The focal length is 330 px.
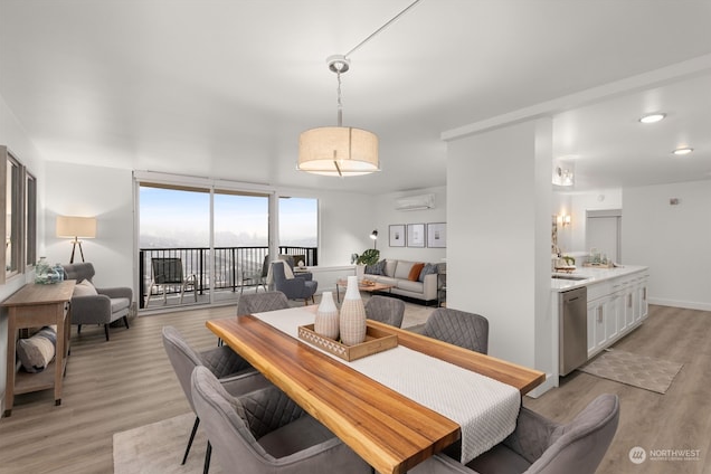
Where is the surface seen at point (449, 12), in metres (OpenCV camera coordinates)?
(0.46, -1.08, 1.62)

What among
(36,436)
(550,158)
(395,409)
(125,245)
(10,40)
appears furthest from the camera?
(125,245)

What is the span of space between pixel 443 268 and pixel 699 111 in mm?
4149

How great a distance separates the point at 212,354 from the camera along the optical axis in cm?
229

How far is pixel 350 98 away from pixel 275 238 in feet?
15.4

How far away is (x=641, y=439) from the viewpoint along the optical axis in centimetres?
225

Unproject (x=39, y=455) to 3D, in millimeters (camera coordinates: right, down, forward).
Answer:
(-1935, 1339, 2044)

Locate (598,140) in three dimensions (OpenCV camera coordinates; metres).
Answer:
(2.70, -1.07, 3.73)

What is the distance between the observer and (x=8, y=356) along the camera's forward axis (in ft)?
8.24

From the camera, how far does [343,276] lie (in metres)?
7.91

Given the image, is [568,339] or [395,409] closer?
[395,409]

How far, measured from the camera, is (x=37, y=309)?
260 cm

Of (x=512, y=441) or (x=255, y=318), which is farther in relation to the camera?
(x=255, y=318)

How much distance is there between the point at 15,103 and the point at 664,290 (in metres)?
9.69

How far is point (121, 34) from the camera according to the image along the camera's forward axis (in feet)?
5.90

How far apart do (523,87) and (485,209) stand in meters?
1.10

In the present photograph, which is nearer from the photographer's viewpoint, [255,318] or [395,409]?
[395,409]

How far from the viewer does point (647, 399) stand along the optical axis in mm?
2787

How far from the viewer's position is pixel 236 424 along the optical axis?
1.03 m

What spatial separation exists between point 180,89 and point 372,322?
2209 millimetres

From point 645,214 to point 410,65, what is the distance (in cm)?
714

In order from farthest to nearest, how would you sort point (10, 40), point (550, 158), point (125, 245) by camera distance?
1. point (125, 245)
2. point (550, 158)
3. point (10, 40)

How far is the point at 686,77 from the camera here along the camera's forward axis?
2121 millimetres
